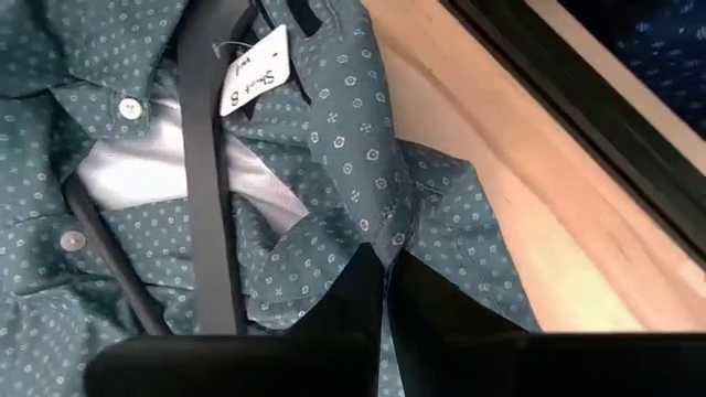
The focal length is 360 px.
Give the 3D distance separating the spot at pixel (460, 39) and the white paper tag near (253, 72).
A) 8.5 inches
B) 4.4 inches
B
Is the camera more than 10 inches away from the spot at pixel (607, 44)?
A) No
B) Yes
A
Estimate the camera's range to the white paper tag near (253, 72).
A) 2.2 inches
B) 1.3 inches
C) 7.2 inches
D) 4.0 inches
C
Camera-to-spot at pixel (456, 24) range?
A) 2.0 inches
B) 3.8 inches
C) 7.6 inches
C
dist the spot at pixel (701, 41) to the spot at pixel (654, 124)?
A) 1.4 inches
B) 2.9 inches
A
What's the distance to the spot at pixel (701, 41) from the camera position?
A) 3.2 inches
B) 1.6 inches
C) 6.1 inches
C
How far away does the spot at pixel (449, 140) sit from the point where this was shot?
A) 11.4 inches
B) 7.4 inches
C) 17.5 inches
B
